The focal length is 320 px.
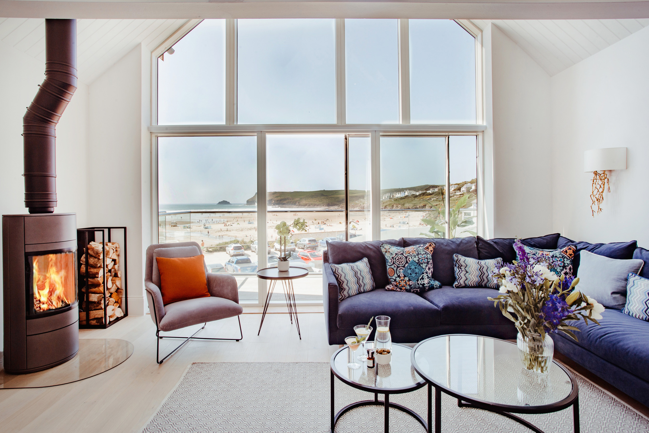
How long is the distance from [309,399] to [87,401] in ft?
4.75

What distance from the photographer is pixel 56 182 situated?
2.91m

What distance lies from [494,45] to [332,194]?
267 cm

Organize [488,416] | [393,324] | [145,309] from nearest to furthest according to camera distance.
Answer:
1. [488,416]
2. [393,324]
3. [145,309]

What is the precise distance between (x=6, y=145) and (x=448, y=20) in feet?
16.0

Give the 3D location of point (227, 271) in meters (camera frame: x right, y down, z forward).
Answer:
(-1.25, 0.70, 4.06)

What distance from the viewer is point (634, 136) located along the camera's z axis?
285 centimetres

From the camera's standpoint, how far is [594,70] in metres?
3.23

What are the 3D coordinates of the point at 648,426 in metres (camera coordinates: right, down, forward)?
(1.82, 1.18, 1.78)

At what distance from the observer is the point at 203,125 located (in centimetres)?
391

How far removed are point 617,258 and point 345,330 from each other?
234 cm

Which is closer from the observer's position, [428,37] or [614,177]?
[614,177]

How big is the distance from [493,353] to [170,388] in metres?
2.15

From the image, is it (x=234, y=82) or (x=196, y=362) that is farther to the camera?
(x=234, y=82)

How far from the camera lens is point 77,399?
2.10 m

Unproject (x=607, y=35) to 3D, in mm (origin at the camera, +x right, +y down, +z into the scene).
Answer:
(2682, -1718, 3004)

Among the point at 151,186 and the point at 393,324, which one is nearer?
the point at 393,324

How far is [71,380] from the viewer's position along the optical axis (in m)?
2.31

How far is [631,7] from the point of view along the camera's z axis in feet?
7.14

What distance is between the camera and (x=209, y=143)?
4004mm

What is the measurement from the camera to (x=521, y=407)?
51.9 inches

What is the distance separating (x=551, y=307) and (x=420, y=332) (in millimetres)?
1301

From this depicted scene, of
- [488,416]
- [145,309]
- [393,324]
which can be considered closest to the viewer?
[488,416]
